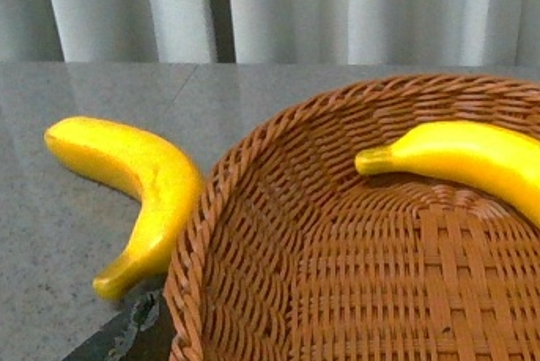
- Tell me if the yellow banana at pixel 125,156 is on the right or left side of the gripper as shown in the photo.
= left
- The yellow banana at pixel 125,156 is the destination. Which way should the woven basket at pixel 391,352 be pushed: left or right?
= left
- Compared with the yellow banana at pixel 125,156, is the woven basket at pixel 391,352 down or up in the picture?
= down
